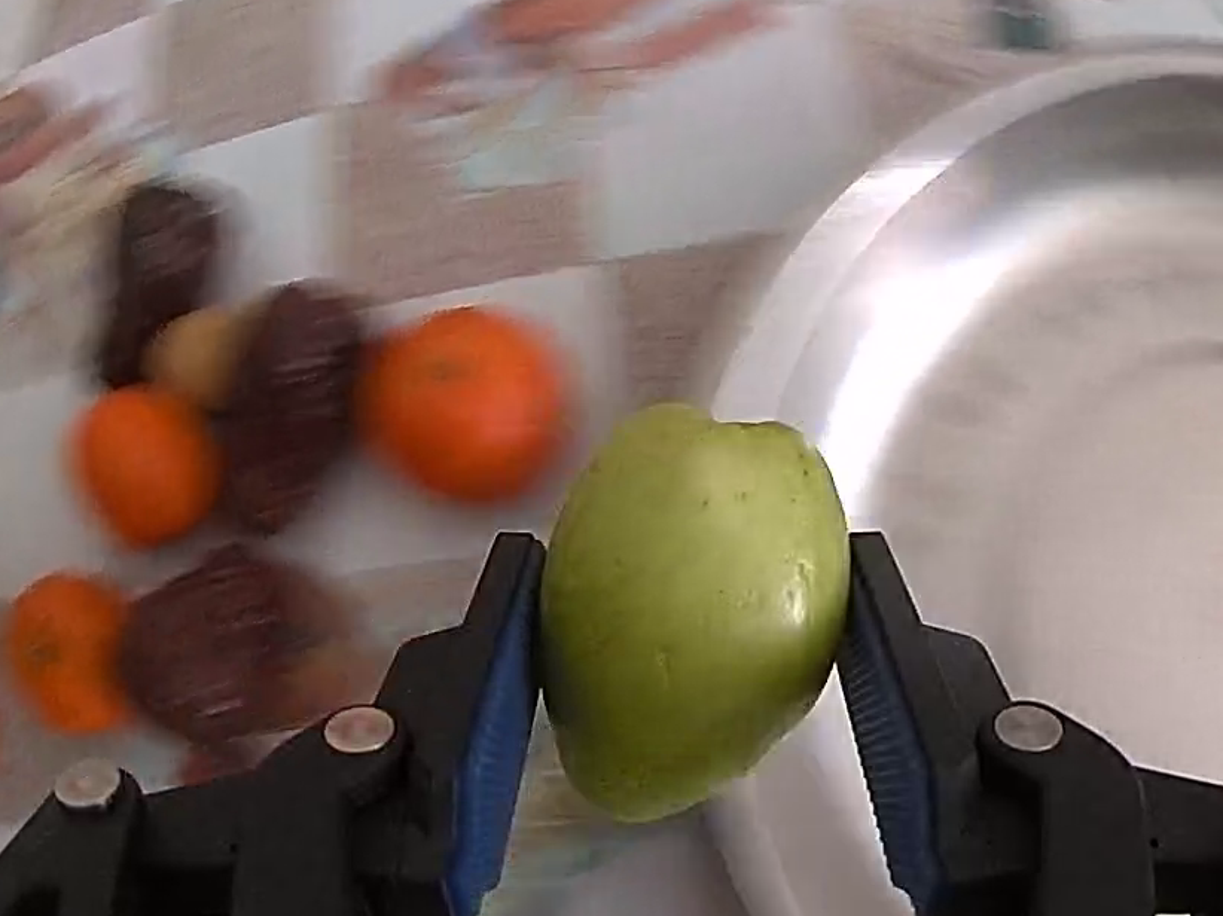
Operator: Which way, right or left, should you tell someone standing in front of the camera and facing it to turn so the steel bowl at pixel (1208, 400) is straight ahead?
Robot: Left
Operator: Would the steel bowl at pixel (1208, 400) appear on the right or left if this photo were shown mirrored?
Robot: Left
